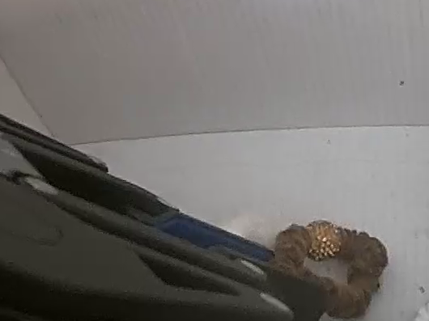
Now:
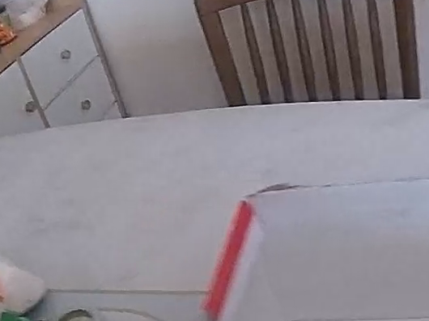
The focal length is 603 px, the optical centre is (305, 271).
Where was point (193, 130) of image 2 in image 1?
out of view
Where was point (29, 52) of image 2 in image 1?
out of view
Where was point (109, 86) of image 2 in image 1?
out of view
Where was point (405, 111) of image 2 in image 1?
out of view
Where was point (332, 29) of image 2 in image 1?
out of view
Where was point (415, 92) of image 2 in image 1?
out of view
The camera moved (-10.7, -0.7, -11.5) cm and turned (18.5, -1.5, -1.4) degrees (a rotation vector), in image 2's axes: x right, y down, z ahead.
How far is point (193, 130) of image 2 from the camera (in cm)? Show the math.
Match in image 1: out of view, so can't triangulate
Estimated depth ≈ 68.1 cm
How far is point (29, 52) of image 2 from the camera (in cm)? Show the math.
Match in image 1: out of view, so can't triangulate
Estimated depth ≈ 112.8 cm
